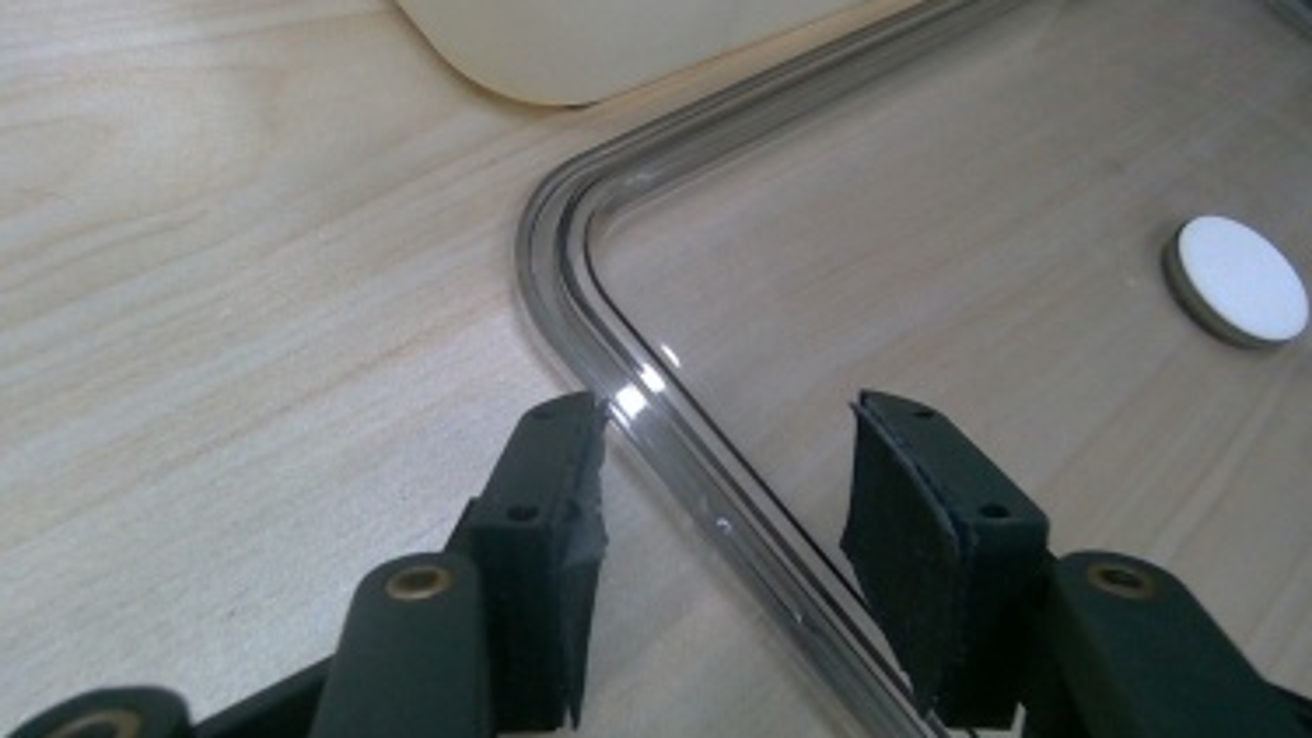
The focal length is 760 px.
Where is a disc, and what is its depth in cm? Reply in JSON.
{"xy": [1236, 281], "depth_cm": 18.1}
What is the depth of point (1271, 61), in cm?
24.9
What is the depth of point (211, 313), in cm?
11.9
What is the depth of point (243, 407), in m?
0.114
